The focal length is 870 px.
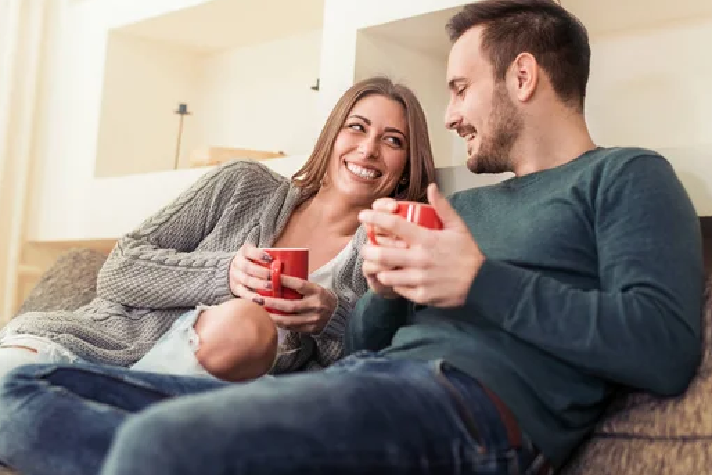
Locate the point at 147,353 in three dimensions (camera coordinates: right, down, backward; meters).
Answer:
(-0.41, 0.23, -1.72)

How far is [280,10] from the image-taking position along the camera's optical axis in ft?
9.38

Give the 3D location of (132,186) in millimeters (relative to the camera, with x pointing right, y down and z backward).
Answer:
(-766, -176, -2993)

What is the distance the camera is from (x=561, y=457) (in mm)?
1211

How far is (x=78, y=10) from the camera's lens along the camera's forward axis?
3377mm

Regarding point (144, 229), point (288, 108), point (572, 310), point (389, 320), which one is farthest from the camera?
point (288, 108)

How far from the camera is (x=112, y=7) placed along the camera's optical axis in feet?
10.5

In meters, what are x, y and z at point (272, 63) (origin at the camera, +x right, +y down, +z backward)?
(-0.30, -0.62, -3.11)

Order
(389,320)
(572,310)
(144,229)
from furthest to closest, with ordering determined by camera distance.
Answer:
(144,229) → (389,320) → (572,310)

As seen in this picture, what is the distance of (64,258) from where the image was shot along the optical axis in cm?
276

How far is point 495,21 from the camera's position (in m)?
1.63

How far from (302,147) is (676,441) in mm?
1930

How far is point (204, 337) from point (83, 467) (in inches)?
17.6

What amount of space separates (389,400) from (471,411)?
0.13m

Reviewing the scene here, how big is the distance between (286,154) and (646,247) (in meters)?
1.88

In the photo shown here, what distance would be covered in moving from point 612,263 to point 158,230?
1.14m

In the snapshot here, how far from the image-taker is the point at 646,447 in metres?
1.25

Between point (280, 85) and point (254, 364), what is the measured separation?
5.43ft

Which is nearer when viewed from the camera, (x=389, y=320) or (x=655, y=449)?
(x=655, y=449)

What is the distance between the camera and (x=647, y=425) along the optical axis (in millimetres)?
1264

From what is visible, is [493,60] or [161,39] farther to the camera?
[161,39]

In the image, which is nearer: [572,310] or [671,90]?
[572,310]

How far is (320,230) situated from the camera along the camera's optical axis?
2.08 metres
